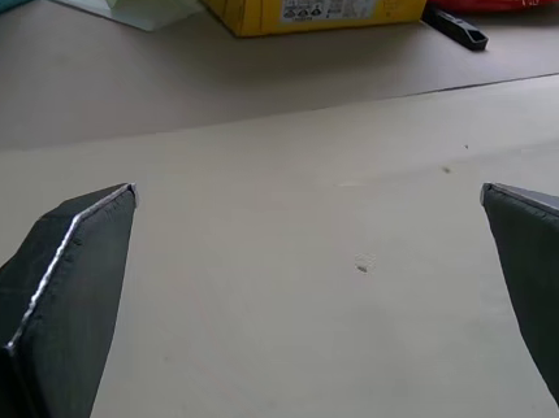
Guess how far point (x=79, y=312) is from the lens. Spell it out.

seven centimetres

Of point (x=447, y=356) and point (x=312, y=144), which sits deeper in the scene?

point (x=312, y=144)

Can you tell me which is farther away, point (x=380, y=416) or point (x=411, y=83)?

point (x=411, y=83)

